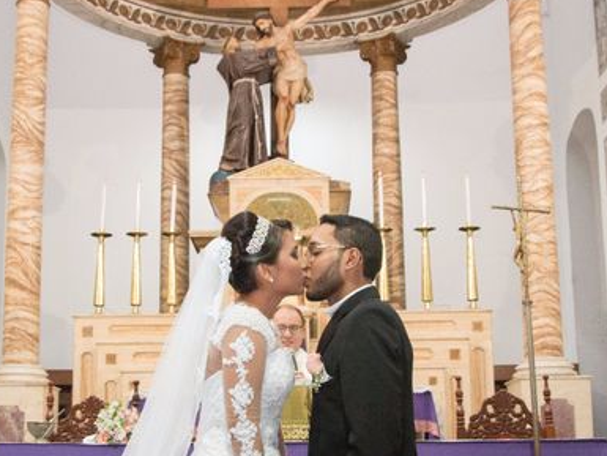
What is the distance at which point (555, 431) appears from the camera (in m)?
8.21

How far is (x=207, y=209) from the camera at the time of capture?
565 inches

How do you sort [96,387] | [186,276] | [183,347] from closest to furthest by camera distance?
[183,347], [96,387], [186,276]

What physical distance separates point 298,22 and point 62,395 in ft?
19.0

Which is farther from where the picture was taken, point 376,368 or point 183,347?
point 183,347

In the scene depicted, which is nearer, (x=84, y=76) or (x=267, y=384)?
(x=267, y=384)

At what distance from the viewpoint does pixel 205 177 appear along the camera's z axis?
1447 cm

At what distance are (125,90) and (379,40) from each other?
408 centimetres

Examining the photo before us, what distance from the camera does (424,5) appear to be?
12.3 metres

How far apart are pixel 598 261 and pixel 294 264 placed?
1043cm

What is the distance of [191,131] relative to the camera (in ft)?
48.0

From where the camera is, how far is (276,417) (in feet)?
10.7

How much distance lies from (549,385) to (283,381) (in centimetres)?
609

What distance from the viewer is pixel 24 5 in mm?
9829

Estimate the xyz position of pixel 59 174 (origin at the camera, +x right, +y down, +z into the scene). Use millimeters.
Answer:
(-3352, -737, 14387)

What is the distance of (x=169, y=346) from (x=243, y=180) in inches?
238

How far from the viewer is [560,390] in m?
8.93

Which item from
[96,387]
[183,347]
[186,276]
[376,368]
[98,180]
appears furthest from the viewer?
[98,180]

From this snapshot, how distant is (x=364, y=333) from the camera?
285 centimetres

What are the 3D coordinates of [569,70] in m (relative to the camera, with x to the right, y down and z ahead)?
(3.16, -1.87, 12.77)

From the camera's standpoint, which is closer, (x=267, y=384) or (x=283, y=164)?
(x=267, y=384)

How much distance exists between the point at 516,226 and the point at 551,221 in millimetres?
5027

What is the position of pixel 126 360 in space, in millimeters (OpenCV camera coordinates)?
(-1543, 1157, 9139)
